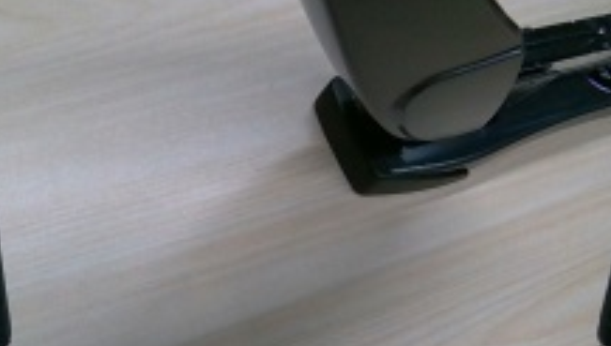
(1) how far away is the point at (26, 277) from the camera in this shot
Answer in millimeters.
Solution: around 179 mm
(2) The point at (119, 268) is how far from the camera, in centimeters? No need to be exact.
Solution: around 19 cm
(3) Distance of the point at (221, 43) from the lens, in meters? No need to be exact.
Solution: around 0.24 m
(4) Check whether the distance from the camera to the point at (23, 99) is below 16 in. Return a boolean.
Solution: true
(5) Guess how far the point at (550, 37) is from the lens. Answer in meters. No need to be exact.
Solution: around 0.24 m
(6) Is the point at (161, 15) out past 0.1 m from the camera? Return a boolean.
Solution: true
